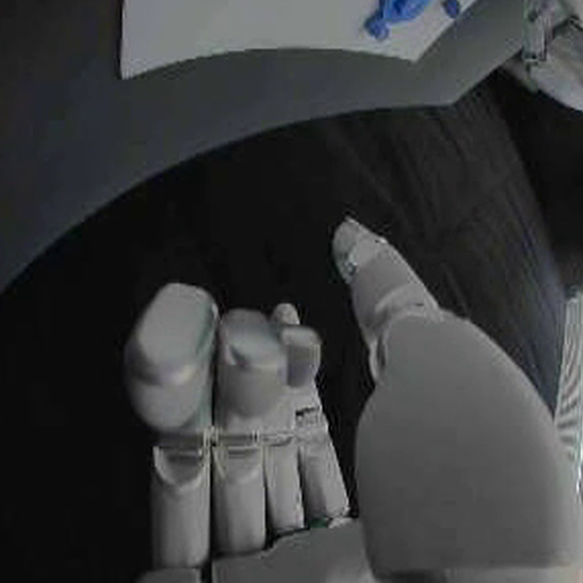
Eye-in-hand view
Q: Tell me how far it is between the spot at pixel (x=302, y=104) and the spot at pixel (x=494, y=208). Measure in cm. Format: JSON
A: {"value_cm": 169.3}
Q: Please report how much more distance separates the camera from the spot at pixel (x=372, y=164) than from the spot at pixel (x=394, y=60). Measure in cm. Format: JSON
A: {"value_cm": 60.4}
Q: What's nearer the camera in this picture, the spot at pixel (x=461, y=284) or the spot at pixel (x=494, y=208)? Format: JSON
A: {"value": "spot at pixel (x=461, y=284)"}
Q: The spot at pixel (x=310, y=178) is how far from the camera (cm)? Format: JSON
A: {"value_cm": 79.7}
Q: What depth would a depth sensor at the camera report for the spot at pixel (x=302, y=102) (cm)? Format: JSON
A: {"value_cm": 33.6}
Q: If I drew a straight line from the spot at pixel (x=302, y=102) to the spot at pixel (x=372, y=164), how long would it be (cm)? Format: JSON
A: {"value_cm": 68.7}
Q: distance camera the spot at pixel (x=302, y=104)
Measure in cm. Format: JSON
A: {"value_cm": 34.0}
